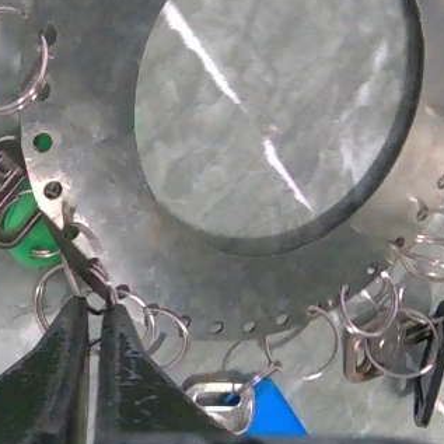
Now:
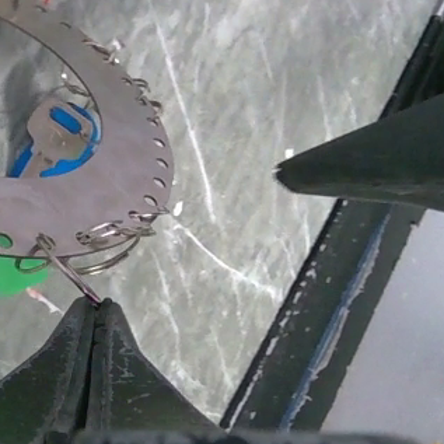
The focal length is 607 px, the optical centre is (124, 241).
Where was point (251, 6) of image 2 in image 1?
out of view
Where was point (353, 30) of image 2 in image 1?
out of view
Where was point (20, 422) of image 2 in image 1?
on the gripper
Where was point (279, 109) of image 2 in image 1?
out of view
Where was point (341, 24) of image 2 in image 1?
out of view
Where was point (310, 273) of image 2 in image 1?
out of view
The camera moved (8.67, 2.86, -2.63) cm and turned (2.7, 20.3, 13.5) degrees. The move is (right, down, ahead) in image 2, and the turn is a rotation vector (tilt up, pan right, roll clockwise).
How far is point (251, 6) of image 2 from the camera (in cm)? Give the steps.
Match in image 1: out of view, so can't triangulate
Depth by eye ≈ 34.5 cm
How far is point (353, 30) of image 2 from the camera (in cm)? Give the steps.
Match in image 1: out of view, so can't triangulate
Depth by eye ≈ 42.2 cm
